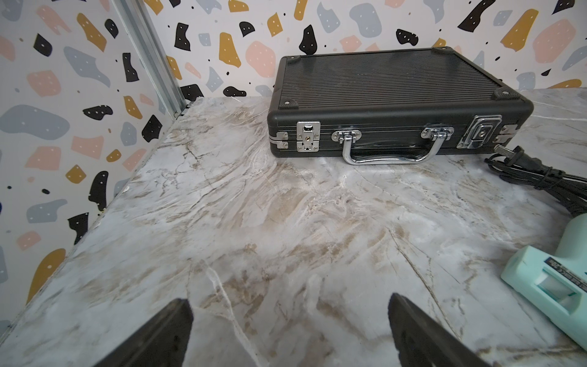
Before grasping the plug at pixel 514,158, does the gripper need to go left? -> no
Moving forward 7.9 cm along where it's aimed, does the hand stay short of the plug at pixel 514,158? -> yes
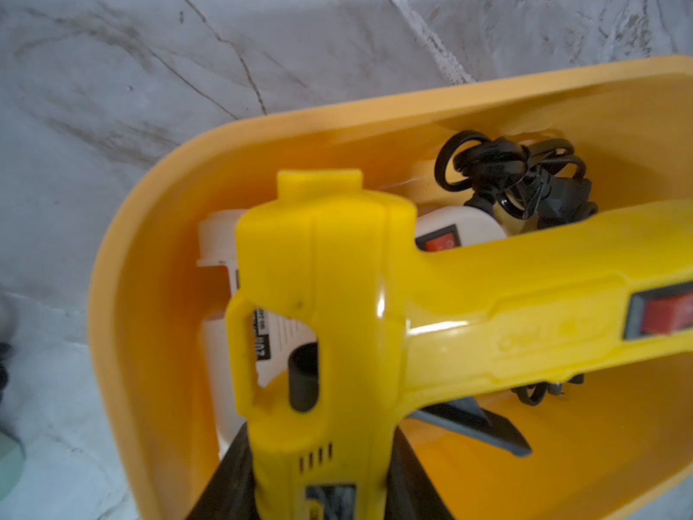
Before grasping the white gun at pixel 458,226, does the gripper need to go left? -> no
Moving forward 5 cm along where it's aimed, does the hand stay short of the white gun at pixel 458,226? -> no
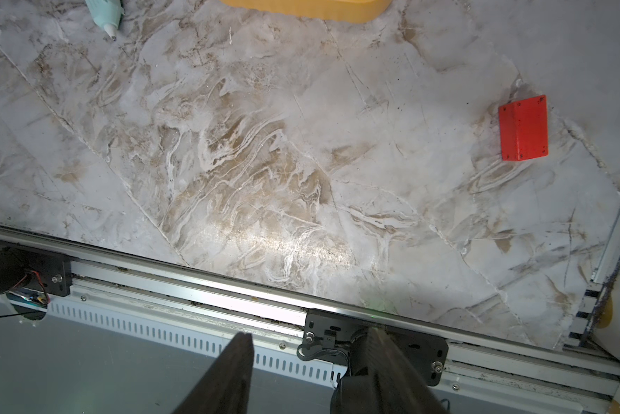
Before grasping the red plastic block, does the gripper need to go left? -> no
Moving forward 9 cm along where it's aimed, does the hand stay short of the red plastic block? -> yes
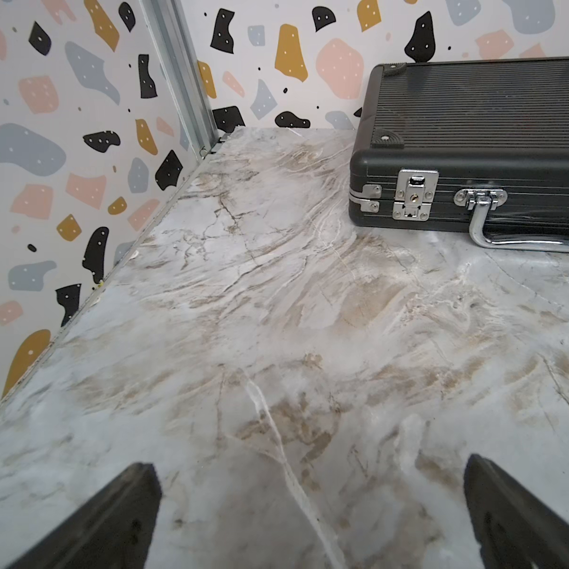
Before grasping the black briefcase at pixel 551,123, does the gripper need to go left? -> no
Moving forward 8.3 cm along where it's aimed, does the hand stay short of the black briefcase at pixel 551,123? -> yes
